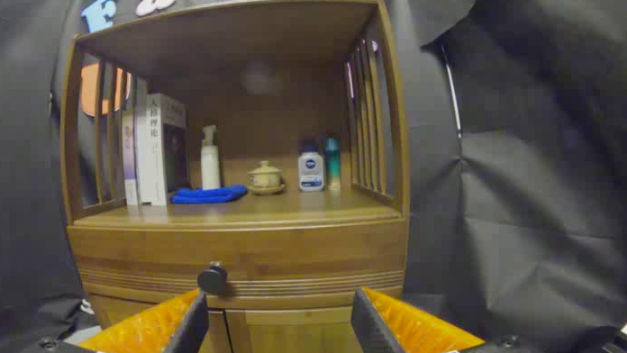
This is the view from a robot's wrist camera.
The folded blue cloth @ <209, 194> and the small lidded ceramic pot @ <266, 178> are 13.7 cm apart.
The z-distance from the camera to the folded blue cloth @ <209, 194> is 57.0 cm.
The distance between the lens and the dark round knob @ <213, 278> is 33.1 cm.
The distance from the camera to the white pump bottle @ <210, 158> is 66.3 cm.
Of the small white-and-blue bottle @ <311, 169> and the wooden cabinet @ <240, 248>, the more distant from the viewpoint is the small white-and-blue bottle.
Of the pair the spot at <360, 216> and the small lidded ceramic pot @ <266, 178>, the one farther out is the small lidded ceramic pot @ <266, 178>.
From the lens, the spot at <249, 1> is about 36.7 cm away.
